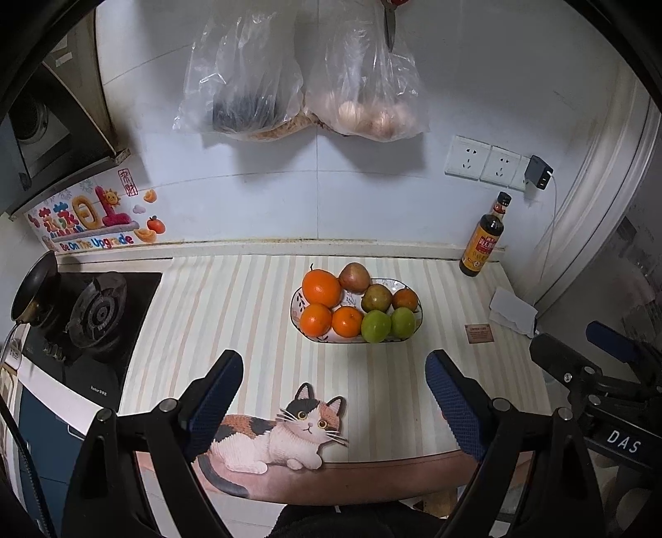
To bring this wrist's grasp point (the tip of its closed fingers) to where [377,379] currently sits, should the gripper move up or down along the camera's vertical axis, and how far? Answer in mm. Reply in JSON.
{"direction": "down", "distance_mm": 158}

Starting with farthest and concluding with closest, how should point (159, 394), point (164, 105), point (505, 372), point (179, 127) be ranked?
point (505, 372), point (159, 394), point (164, 105), point (179, 127)

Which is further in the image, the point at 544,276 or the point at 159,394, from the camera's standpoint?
the point at 544,276

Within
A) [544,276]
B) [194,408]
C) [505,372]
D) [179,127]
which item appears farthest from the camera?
[544,276]

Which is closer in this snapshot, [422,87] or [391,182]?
[422,87]

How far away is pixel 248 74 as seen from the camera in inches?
9.40

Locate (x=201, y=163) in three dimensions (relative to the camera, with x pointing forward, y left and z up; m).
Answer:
(0.453, 0.281, 0.252)

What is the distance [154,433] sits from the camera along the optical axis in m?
0.055

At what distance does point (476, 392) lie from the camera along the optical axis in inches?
3.12

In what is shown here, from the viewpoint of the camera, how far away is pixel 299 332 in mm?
529

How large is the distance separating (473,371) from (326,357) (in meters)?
0.323

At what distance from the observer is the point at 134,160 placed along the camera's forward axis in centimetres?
41.1

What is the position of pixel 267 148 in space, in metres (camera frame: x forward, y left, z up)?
(0.441, 0.126, 0.260)

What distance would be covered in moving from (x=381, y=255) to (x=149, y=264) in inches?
27.17

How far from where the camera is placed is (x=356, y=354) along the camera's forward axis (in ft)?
1.644

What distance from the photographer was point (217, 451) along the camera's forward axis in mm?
360

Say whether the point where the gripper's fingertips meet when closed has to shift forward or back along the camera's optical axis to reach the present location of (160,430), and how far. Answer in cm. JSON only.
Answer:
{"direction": "back", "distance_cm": 7.3}

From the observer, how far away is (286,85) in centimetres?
28.9

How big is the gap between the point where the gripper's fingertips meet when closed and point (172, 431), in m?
0.089

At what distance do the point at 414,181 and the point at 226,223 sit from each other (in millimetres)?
460

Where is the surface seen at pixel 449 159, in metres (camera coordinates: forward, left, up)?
(0.445, -0.245, 0.254)

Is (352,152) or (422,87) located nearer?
(422,87)

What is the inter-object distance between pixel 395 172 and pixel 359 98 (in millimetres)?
231

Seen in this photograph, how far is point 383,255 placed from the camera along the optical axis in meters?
0.667

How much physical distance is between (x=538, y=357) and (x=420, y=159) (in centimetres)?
45.8

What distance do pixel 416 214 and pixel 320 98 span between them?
362 millimetres

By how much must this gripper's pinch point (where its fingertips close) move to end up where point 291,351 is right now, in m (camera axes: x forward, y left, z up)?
(0.371, 0.082, -0.109)
